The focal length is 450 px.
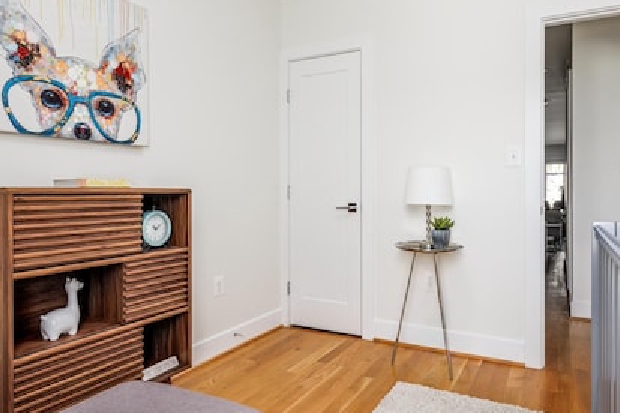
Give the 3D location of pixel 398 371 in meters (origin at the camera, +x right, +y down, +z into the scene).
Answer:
(0.50, 0.92, 2.52)

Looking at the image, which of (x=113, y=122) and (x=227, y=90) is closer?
(x=113, y=122)

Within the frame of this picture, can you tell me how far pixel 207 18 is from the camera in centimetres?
271

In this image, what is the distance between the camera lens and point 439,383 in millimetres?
2348

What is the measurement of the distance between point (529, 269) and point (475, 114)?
96 cm

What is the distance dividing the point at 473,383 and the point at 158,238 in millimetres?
1747

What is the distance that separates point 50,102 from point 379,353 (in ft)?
7.20

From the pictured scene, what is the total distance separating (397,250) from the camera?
297cm

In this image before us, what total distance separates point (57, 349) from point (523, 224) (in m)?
2.32

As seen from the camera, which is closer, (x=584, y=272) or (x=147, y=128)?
(x=147, y=128)

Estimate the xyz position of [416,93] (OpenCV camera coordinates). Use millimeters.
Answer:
(692, -727, 2855)

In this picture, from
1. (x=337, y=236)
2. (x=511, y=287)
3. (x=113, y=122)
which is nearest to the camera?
(x=113, y=122)

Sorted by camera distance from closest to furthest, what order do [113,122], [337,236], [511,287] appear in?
[113,122]
[511,287]
[337,236]

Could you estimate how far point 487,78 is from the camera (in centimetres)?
262

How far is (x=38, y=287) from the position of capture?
1919 mm

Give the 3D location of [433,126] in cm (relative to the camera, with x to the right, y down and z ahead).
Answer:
(78, -50, 280)

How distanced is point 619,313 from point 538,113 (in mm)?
1895

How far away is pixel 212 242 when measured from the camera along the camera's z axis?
277 centimetres

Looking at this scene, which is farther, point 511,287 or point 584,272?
point 584,272

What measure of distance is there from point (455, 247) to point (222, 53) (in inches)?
72.6

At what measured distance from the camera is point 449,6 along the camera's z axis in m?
2.73

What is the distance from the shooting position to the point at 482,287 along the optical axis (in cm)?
269

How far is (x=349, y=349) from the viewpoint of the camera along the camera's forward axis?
2894 millimetres
